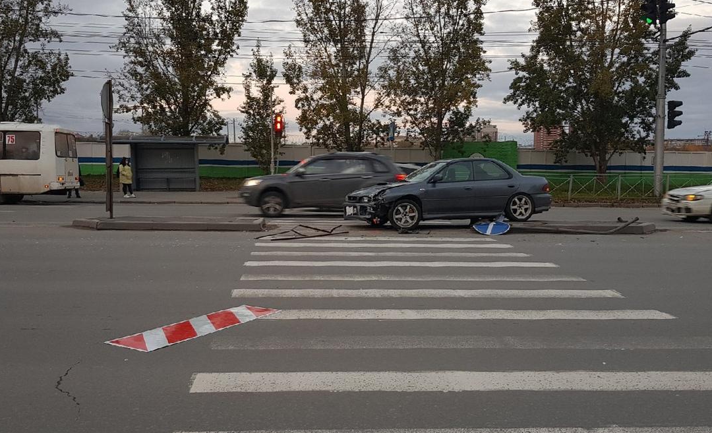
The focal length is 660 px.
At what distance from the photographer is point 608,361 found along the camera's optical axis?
209 inches

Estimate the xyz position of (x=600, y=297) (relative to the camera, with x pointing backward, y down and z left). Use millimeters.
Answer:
(-7643, 948, -2867)

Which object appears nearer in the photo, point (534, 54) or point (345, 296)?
point (345, 296)

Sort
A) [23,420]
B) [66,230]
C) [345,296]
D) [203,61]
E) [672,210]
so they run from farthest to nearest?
[203,61], [672,210], [66,230], [345,296], [23,420]

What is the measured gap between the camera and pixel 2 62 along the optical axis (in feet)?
103

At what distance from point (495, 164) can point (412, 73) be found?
61.3 ft

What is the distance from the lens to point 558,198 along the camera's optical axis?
26.0 metres

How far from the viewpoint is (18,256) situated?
10.2 m

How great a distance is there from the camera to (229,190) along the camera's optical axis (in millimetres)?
30372

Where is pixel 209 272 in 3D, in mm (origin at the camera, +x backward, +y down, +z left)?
(-8952, 761, 1985)

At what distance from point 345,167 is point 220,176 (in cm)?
2077

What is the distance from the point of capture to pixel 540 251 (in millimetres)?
11214

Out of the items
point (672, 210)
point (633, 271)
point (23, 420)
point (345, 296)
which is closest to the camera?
point (23, 420)

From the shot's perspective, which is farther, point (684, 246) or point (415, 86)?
point (415, 86)

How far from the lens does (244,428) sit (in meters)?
4.00

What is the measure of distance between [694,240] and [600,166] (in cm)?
2318

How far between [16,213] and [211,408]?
1639 cm

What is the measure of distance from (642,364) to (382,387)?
7.18ft

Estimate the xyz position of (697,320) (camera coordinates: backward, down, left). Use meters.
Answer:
(-6.61, 1.06, -3.47)

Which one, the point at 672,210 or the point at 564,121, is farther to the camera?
the point at 564,121

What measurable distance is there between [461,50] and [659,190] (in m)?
11.8

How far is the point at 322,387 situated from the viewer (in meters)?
4.67

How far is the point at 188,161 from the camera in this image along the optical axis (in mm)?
29788
